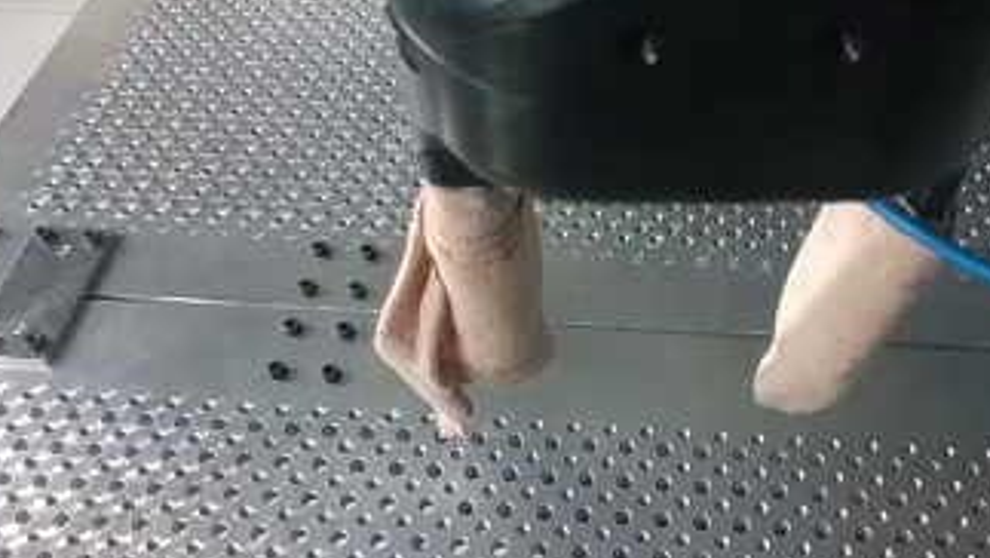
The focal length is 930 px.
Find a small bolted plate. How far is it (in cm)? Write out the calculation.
Location: (19, 332)
Opposite edges: (3, 365), (79, 232)
Span in the image = √((79 − 3)² + (365 − 232)²) = 153 px
Real span ≈ 9.6 cm
Depth = focal length × real span / span in the image = 930 × 9.6 / 153 = 58.4 cm
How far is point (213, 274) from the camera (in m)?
0.568
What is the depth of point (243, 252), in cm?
57.9
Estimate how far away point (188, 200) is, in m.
0.607
